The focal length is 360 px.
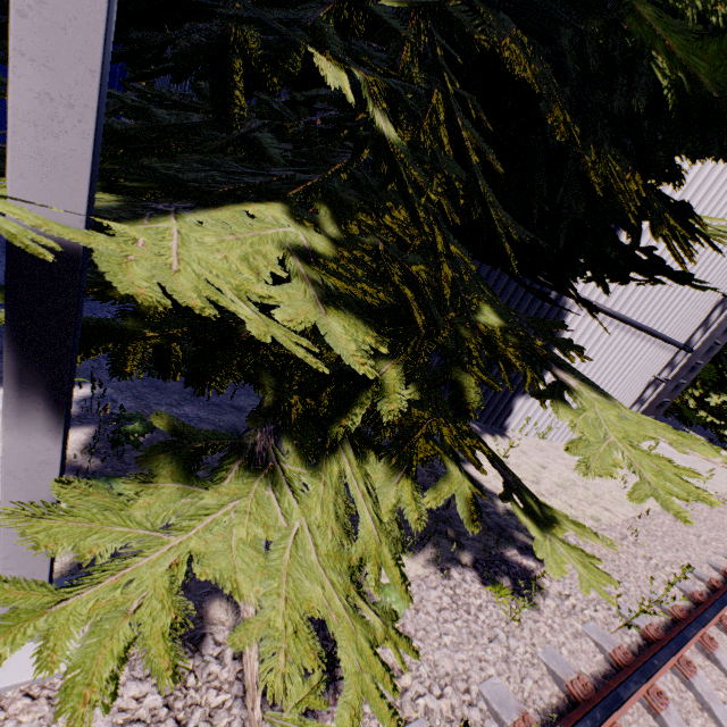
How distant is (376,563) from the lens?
2.16 metres

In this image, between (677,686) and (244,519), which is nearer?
(244,519)

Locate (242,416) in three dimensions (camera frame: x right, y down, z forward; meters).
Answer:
(-1.46, 0.64, 4.39)

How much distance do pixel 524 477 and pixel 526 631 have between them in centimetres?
298

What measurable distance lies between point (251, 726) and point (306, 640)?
1.05 feet

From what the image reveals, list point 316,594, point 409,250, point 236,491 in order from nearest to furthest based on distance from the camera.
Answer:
point 316,594, point 236,491, point 409,250

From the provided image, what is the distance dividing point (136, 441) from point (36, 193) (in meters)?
2.83

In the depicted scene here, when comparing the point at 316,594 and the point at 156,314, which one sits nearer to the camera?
the point at 316,594

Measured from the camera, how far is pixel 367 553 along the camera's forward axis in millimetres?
2135

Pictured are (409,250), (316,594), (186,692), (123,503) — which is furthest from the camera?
(409,250)

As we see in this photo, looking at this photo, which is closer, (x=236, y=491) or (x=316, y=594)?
(x=316, y=594)

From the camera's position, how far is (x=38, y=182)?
1.01 m

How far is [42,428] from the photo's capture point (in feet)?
4.51

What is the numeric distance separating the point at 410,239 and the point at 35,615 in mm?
3136

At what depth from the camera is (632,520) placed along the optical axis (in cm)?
608

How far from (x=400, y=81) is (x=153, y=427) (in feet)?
11.7

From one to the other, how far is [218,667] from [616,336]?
7.49 m

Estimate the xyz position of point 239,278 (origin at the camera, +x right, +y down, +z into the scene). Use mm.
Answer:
(-449, -305, 1312)

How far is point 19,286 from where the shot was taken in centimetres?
112

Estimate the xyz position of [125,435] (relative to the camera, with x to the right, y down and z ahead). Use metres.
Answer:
(-2.06, 0.62, 3.15)

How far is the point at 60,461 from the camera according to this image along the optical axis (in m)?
1.48

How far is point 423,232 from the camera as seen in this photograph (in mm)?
1758

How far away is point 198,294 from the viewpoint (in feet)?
3.14
